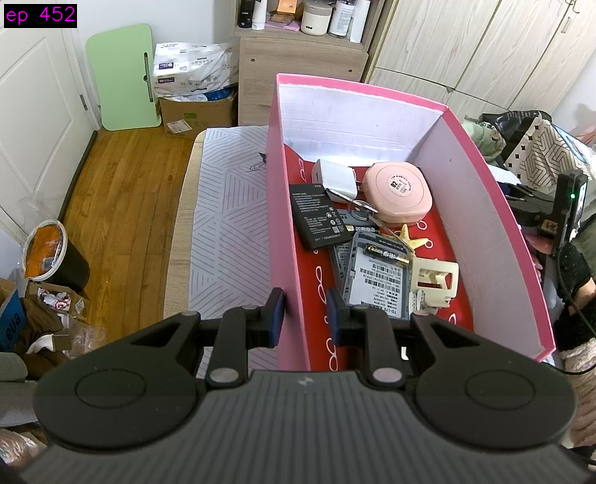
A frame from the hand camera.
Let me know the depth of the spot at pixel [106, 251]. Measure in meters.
It's about 0.931 m away.
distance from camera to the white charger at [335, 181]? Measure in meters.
0.282 m or so.
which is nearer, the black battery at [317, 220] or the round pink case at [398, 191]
The closer one is the black battery.
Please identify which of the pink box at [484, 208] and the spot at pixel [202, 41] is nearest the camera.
Should be the pink box at [484, 208].
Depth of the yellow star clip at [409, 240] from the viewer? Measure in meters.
It's about 0.277 m away.
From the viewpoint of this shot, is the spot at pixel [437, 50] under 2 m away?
yes
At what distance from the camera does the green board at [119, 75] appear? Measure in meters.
Maybe 1.009 m.
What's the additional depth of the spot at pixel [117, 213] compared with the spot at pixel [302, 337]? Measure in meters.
That's about 0.901 m.
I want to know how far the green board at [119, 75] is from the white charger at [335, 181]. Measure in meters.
roughly 1.395 m
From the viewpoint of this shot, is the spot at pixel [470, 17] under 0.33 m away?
no
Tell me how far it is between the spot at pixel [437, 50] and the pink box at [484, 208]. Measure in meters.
About 0.889 m apart.
